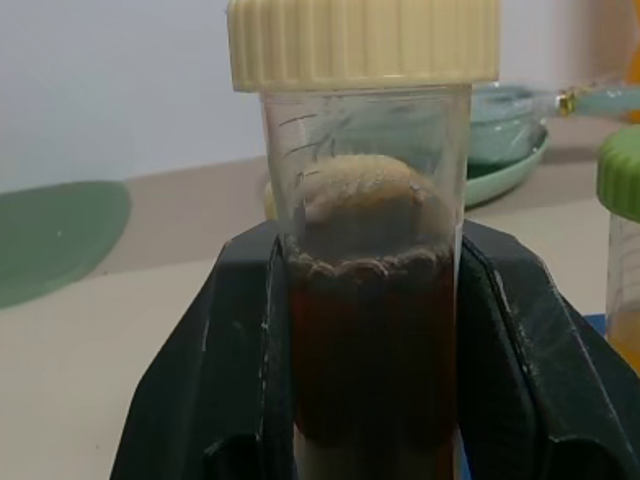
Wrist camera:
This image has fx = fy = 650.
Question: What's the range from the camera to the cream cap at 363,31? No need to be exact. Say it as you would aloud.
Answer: six centimetres

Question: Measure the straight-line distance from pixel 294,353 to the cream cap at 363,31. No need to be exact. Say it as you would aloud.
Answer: four centimetres

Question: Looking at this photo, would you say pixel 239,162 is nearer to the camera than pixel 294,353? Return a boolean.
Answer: false

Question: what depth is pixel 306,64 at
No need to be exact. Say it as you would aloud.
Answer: seven centimetres

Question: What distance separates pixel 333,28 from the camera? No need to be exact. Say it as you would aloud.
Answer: six centimetres

